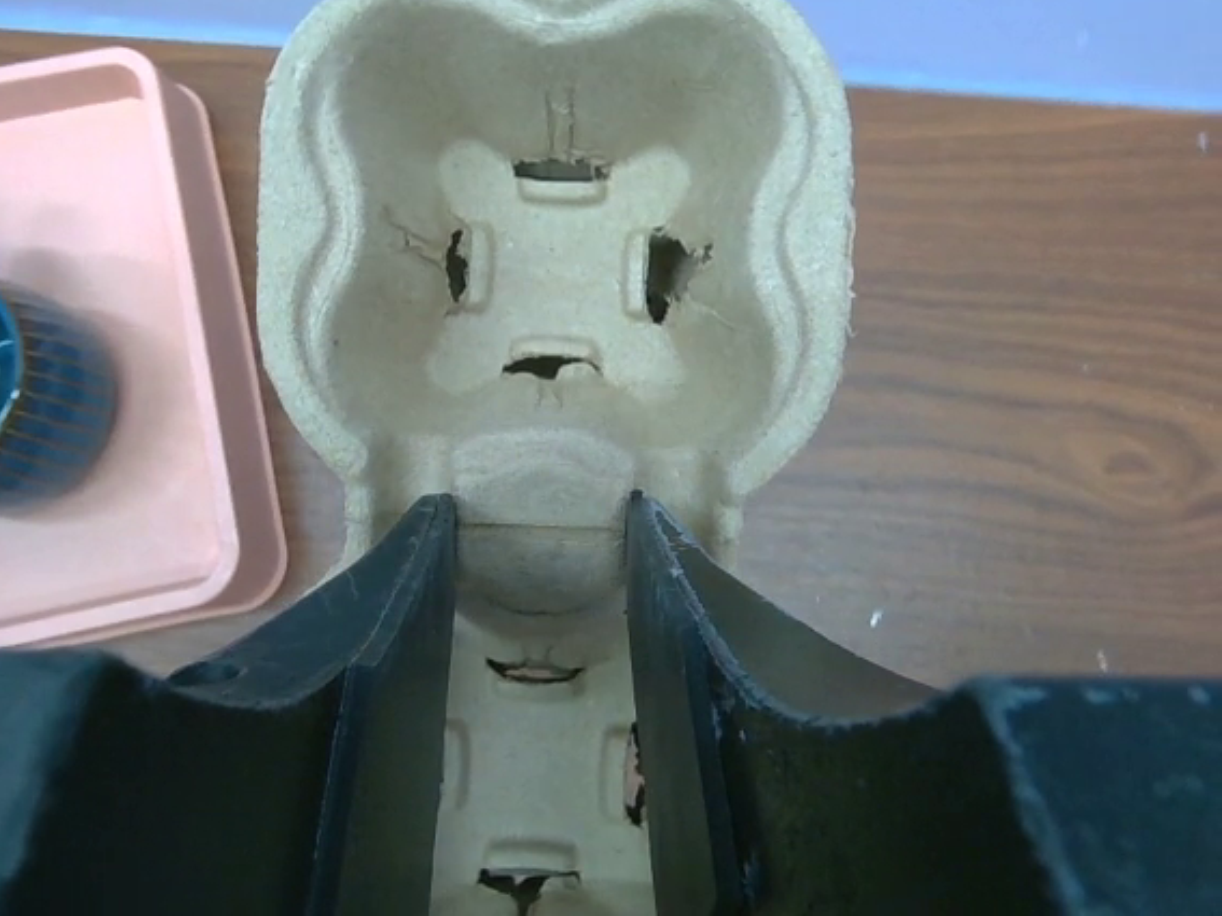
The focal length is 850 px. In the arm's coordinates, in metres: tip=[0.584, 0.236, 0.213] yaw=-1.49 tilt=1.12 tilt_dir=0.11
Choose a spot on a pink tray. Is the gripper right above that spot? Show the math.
Pink tray: pixel (80, 160)
Going straight down, the gripper lands at: (543, 517)
Error right in the image ≈ -0.203 m
Error up in the image ≈ 0.168 m
Image right, in the arm's axes = (cos(yaw), sin(yaw)) = (cos(-1.49), sin(-1.49)) = (0.081, -0.997)
Image up, in the arm's axes = (-sin(yaw), cos(yaw)) = (0.997, 0.081)
Move = error right × image right + error up × image up = -0.203 × (0.081, -0.997) + 0.168 × (0.997, 0.081) = (0.151, 0.216) m
Target = tip + move = (0.584, 0.236) + (0.151, 0.216) = (0.735, 0.452) m
Distance to move = √(0.151² + 0.216²) = 0.264 m
Lined up (within 0.02 m)? 0.264 ≥ 0.02, so no
